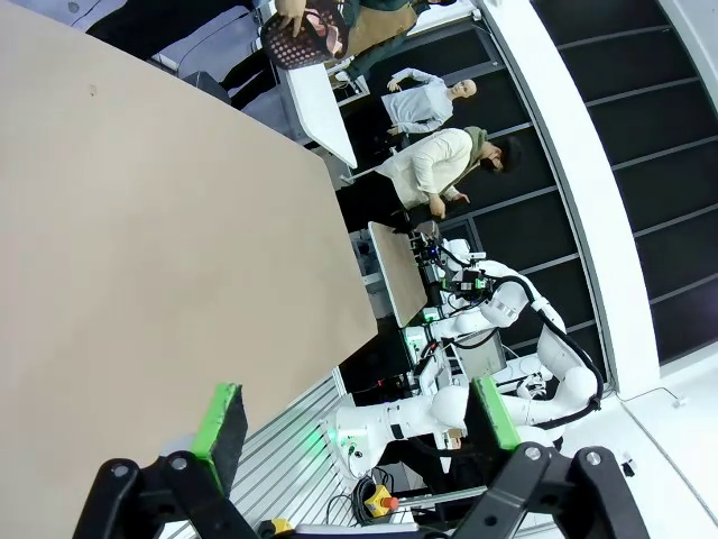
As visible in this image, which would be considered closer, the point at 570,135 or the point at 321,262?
the point at 321,262

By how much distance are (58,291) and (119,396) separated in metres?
0.122

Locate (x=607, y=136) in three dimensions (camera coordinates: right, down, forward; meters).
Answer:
(3.041, -1.694, 4.115)

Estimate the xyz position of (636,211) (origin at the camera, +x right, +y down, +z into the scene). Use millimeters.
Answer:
(3373, -773, 4085)

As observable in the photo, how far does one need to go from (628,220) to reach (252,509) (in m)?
5.011

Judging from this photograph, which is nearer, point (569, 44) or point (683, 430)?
point (683, 430)

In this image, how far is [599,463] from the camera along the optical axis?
93 millimetres

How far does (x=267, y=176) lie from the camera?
84.0 centimetres

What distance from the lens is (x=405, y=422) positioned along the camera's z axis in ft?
3.419

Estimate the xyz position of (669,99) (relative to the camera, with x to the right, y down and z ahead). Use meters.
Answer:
(3.987, -2.256, 3.761)

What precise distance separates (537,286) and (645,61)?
3417 millimetres

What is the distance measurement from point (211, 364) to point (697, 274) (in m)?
5.600

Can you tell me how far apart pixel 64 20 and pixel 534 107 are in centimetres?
491.6

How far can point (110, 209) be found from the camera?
16.07 inches

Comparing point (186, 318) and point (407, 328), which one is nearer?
point (186, 318)

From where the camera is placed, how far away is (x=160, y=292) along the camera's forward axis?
18.05 inches

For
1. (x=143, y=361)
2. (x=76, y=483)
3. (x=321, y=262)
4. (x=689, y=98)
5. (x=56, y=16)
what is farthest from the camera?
(x=689, y=98)

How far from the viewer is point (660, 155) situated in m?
3.897

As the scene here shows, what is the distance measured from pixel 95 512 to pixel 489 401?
12.7 centimetres

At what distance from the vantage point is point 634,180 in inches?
159.86

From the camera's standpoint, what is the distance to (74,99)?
1.224 feet

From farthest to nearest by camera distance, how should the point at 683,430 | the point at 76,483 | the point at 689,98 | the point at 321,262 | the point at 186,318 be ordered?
the point at 689,98 > the point at 683,430 > the point at 321,262 > the point at 186,318 > the point at 76,483

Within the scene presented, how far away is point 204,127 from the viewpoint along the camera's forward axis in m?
0.652
